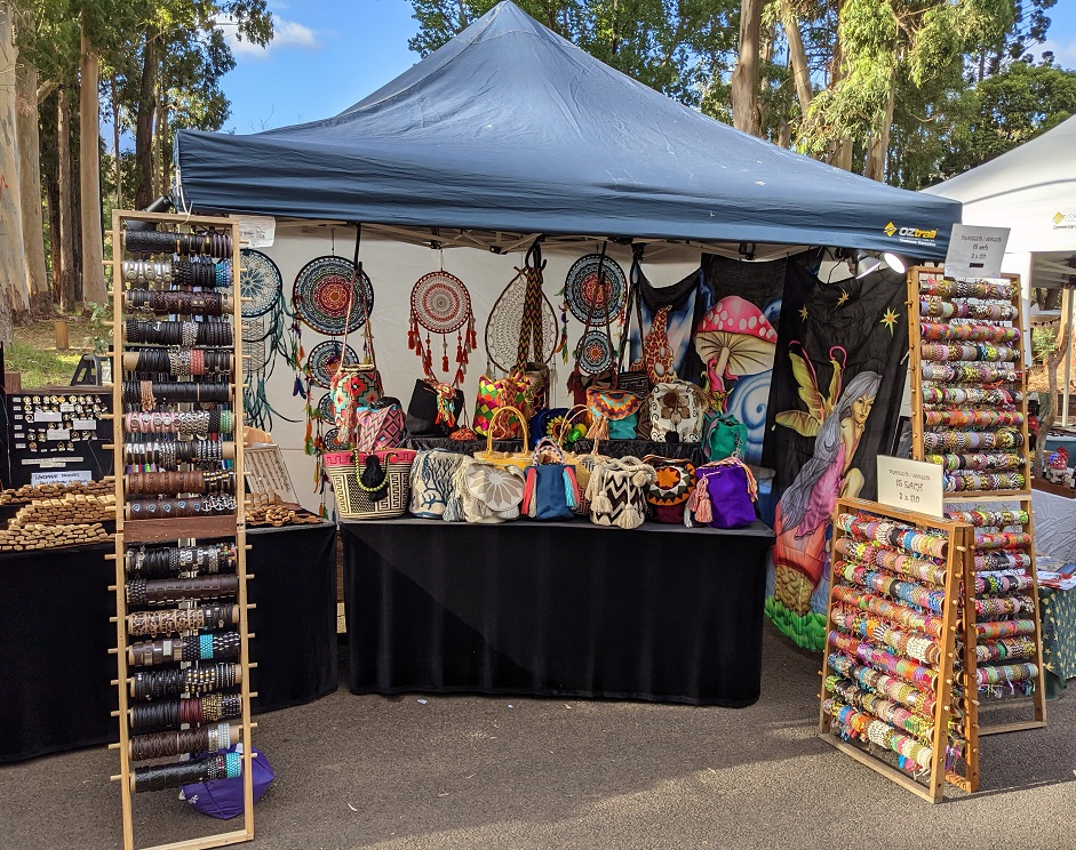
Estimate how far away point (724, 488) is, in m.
3.326
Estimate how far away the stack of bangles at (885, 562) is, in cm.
282.4
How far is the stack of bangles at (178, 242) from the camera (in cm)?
234.0
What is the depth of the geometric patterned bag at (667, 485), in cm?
335.9
